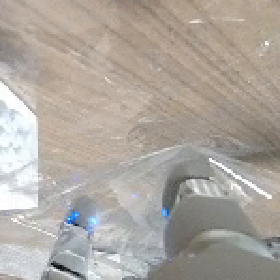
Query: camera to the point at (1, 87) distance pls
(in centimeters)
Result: about 19.6 centimeters
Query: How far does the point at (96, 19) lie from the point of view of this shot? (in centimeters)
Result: about 18.4 centimeters
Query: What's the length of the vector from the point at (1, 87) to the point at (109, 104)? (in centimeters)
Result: about 7.6 centimeters
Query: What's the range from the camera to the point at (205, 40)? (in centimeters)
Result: about 21.1 centimeters
